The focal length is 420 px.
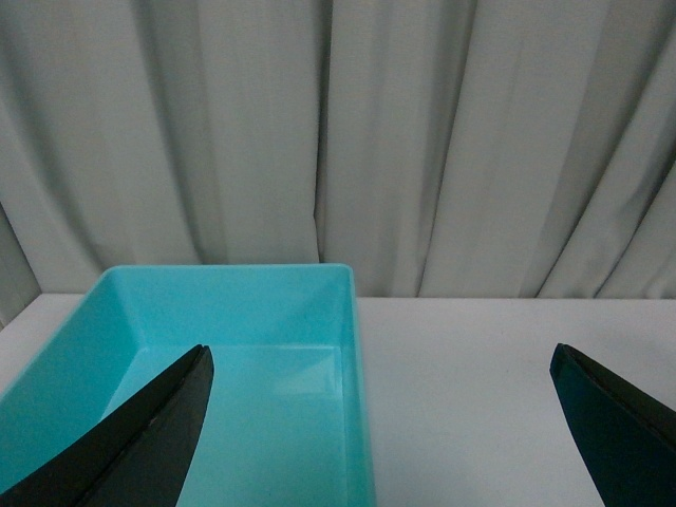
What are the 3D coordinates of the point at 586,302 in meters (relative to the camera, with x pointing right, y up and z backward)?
(0.319, -0.055, -0.537)

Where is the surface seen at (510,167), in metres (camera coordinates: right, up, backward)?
(0.176, 0.094, -0.427)

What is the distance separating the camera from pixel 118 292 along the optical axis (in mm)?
411

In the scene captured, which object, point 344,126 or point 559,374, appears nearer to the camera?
point 559,374

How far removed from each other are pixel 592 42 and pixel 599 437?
1.315 ft

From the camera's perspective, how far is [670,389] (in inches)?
16.48

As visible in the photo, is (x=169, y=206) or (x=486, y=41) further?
(x=169, y=206)

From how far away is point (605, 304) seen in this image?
53.3cm

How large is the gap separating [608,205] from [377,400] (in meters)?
0.33

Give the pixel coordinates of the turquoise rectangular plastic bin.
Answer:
[233,307]

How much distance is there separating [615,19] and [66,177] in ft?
1.84

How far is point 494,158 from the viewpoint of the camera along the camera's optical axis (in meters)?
0.42

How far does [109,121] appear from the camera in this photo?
40.0cm

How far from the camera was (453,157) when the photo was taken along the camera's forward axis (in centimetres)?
42.0

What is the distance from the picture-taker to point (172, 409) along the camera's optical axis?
0.08 meters

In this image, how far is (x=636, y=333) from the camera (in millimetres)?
489

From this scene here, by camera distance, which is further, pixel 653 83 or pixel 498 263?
pixel 498 263
